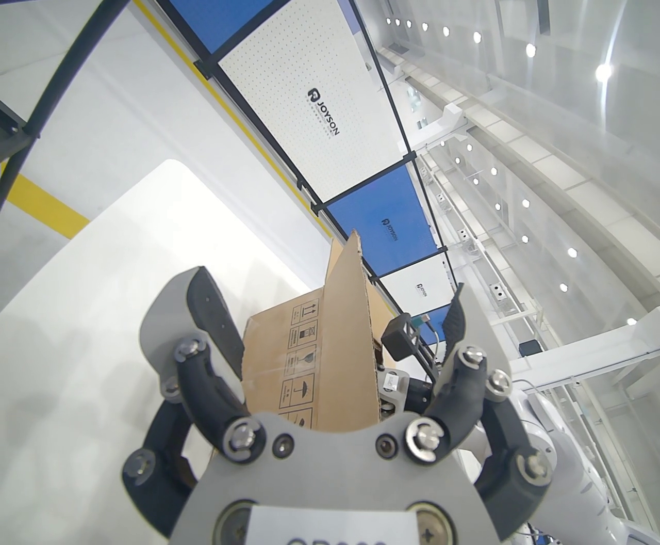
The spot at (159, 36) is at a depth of 141.9 centimeters.
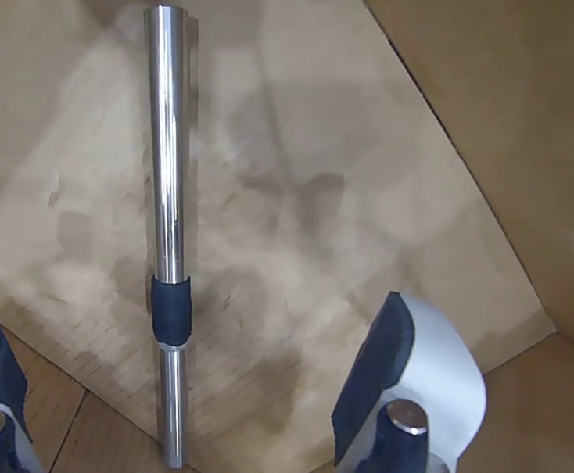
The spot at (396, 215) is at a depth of 18.8 centimeters.
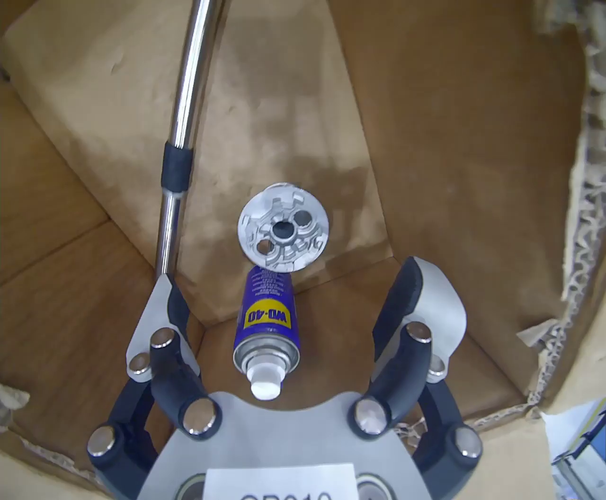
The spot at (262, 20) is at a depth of 13.5 centimeters.
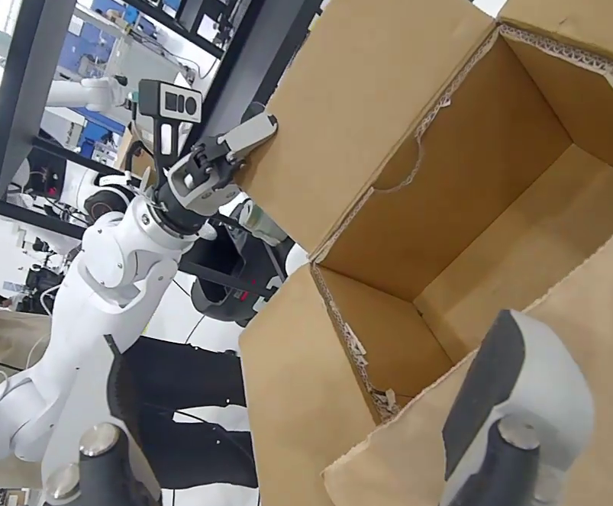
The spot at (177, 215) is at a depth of 40.7 centimeters.
